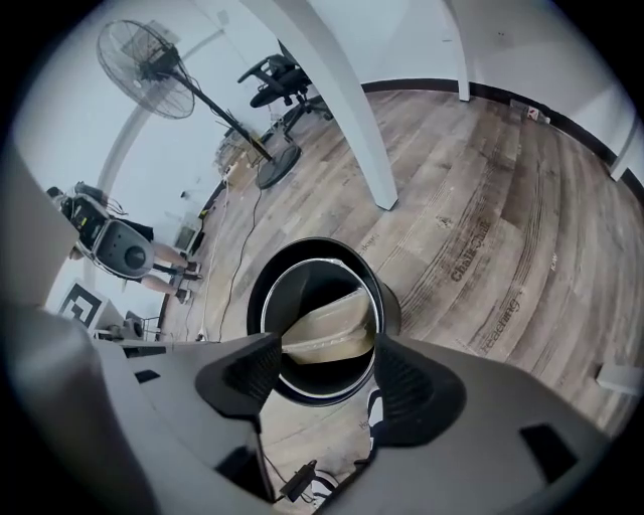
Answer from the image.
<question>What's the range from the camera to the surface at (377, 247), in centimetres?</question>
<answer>46.3 centimetres or so.</answer>
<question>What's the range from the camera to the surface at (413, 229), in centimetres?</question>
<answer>42.3 centimetres or so.</answer>
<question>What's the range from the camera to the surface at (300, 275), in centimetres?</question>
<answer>26.7 centimetres or so.</answer>
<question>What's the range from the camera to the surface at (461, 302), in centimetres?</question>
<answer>30.3 centimetres or so.</answer>
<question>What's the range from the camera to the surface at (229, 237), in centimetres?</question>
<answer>107.7 centimetres or so.</answer>
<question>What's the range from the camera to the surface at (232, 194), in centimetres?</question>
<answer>148.6 centimetres or so.</answer>
